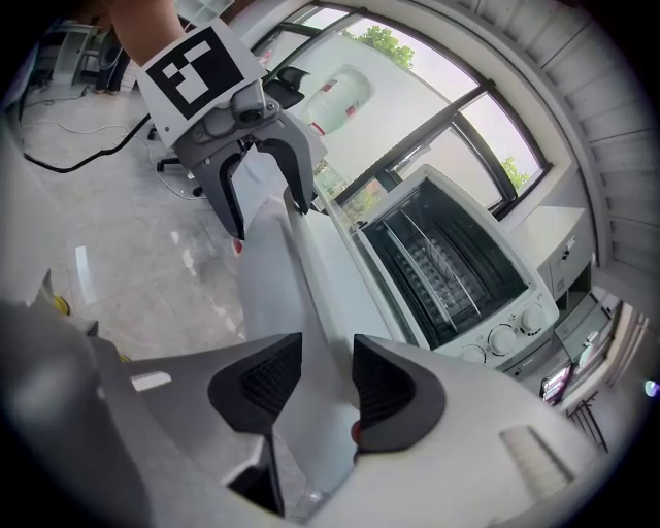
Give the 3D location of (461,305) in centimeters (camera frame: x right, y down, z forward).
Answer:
(39.9, 13.8, 36.9)

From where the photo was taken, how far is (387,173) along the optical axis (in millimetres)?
1058

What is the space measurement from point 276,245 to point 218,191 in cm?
8.8

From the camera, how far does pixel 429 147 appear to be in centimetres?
100.1

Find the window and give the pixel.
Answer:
(413, 83)

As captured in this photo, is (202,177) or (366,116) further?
(366,116)

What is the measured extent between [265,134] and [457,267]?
549 millimetres

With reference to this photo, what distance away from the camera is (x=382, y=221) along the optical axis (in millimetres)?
379

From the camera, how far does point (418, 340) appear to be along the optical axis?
23.6 centimetres

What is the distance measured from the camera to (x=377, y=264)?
1.061ft

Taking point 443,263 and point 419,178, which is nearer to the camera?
point 419,178

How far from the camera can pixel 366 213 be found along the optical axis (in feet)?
1.230

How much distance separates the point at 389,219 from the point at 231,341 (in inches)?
31.03

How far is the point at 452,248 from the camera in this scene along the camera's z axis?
415 mm

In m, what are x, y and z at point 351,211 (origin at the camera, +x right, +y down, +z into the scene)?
(0.216, -0.416, 1.337)

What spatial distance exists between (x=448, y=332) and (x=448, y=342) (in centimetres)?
5.1

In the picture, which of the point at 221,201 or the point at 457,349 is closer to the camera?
the point at 221,201

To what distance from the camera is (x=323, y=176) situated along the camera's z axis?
1.324 metres
